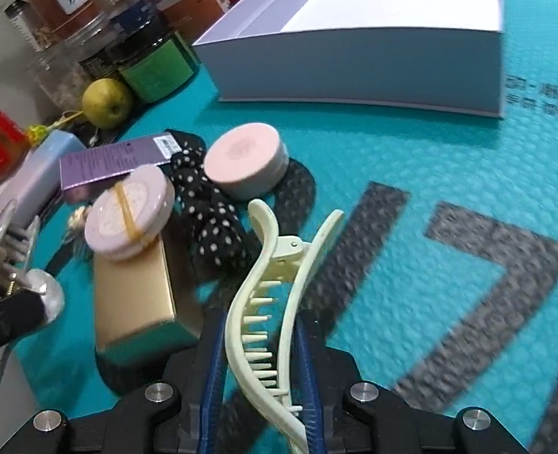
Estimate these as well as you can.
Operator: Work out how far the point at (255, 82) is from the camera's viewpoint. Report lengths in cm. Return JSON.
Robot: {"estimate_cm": 26.7}
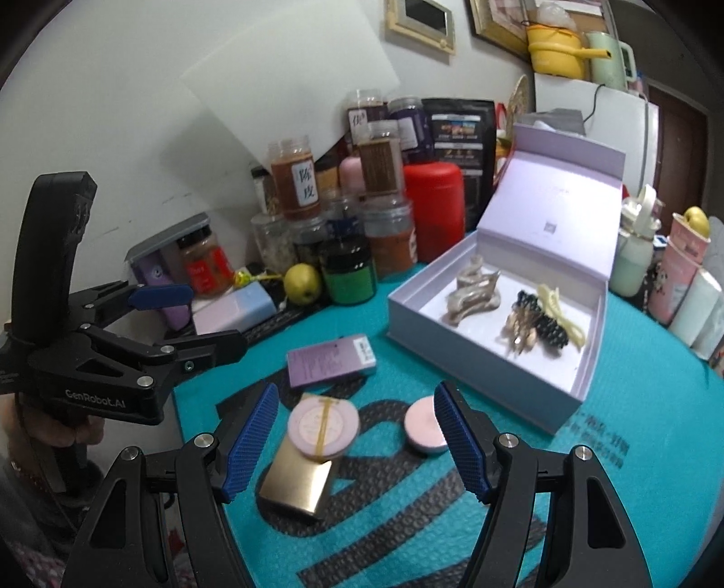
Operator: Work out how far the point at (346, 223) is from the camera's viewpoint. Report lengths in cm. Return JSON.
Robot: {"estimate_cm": 40.6}
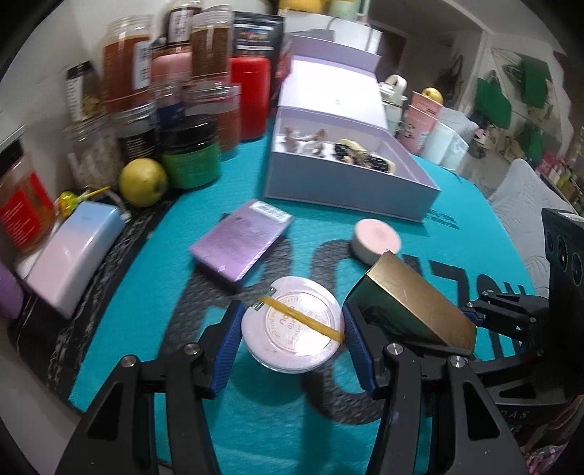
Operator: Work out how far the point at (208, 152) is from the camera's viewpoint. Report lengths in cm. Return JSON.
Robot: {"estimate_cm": 22.5}
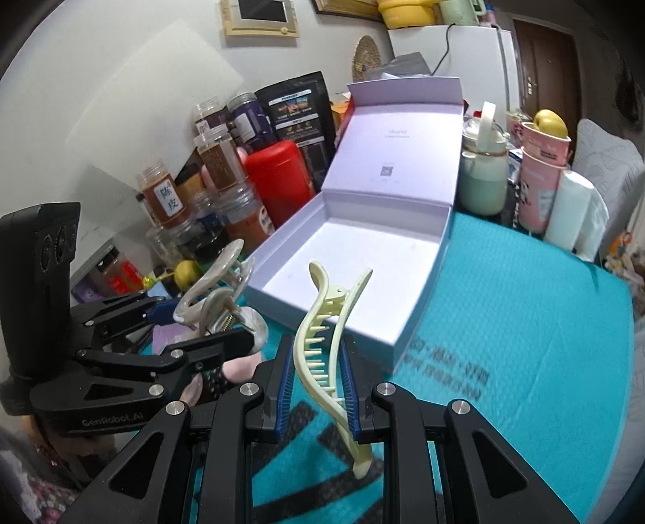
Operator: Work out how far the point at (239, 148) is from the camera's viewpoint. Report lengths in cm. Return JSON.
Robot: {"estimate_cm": 41.6}
